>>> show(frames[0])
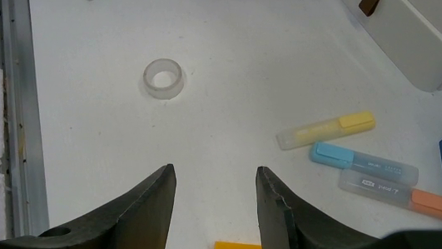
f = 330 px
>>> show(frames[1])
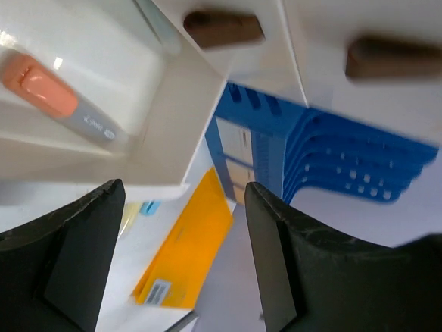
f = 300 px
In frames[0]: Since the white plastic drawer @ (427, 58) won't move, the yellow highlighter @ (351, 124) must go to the right in the image to meet it.
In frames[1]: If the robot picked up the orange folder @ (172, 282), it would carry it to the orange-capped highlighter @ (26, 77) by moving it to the left in the frame.
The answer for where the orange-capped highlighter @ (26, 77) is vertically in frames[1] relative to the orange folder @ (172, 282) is up.
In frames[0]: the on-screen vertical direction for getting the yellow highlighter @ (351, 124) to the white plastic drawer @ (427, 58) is up
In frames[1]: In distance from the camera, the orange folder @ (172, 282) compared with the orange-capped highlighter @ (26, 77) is farther.
